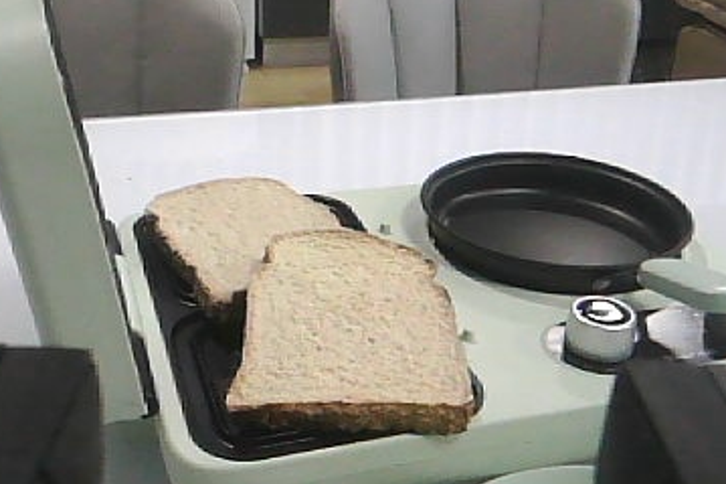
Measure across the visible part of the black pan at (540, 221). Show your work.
Physical size ~ 15.8 cm
Opposite edges: (425, 211), (691, 236)
Size in the image = sqrt((691 - 425)**2 + (236 - 211)**2) = 267 px
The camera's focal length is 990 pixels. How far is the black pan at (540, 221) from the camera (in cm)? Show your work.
Distance from the camera = focal length * physical size / size in the image = 990 * 15.8 / 267 = 58.6 cm
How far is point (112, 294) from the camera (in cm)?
35.5
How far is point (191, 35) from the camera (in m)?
1.28
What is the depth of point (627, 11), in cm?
142.8
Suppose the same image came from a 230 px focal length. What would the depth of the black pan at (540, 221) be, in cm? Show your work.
Distance from the camera = focal length * physical size / size in the image = 230 * 15.8 / 267 = 13.6 cm
